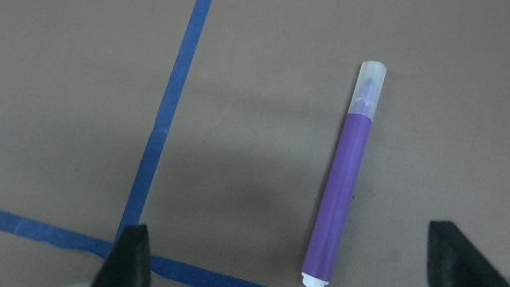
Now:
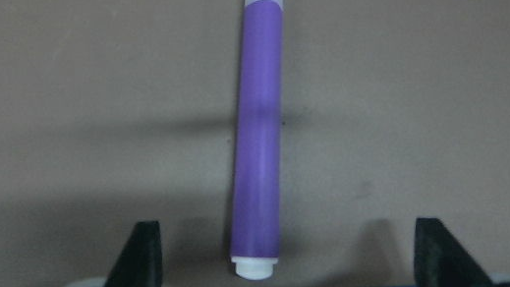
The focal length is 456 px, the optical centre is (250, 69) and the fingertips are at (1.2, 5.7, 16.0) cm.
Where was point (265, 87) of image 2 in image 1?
[348, 172]
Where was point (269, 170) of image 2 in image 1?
[339, 221]
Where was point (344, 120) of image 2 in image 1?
[394, 206]
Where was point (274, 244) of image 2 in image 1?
[329, 273]
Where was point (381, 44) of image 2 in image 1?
[434, 160]
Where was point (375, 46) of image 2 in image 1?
[429, 160]
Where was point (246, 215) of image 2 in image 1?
[316, 247]
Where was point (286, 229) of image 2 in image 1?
[338, 266]
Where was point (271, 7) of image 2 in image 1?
[365, 120]
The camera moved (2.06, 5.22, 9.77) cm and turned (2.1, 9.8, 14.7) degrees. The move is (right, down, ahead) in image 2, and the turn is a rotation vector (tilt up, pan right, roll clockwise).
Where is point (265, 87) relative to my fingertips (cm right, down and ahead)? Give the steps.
Match in image 1: (348, 172)
Lens distortion: small
Corrected for the turn = (348, 172) rotated by (-2.1, -9.8, -14.7) degrees = (294, 169)
Disparity in y = 169 - 87 = 82 px
Pixels from centre = 169 - 69 = 100 px
Depth = (focal length · move down - pixels from centre · move ahead) / disparity = (456 · 5.22 - 100 · 9.77) / 82 = (2380.32 - 977) / 82 = 1403.32 / 82 = 17.1 cm
Right of the camera = (x - centre x) · depth / focal length = (265 - 250) · 17.1 / 456 = 0.6 cm
Down from the camera = (y - centre y) · depth / focal length = (87 - 69) · 17.1 / 456 = 0.7 cm
Offset = (right, down, depth) - fingertips = (0.6, 0.7, 17.1) - (1.2, 5.7, 16.0) = (-0.6, -5.0, 1.1) cm
Would closing now pinch that exact spot? no
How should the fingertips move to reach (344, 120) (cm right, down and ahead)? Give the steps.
Match in image 1: (394, 206)
Lens distortion: small
Corrected for the turn = (394, 206) rotated by (-2.1, -9.8, -14.7) degrees = (344, 188)
Disparity in y = 188 - 120 = 68 px
Pixels from centre = 188 - 69 = 119 px
Depth = (focal length · move down - pixels from centre · move ahead) / disparity = (456 · 5.22 - 119 · 9.77) / 68 = (2380.32 - 1162.63) / 68 = 1217.69 / 68 = 17.9 cm
Right of the camera = (x - centre x) · depth / focal length = (344 - 250) · 17.9 / 456 = 3.7 cm
Down from the camera = (y - centre y) · depth / focal length = (120 - 69) · 17.9 / 456 = 2.0 cm
Offset = (right, down, depth) - fingertips = (3.7, 2.0, 17.9) - (1.2, 5.7, 16.0) = (2.5, -3.7, 1.9) cm
Would closing now pinch that exact spot? no
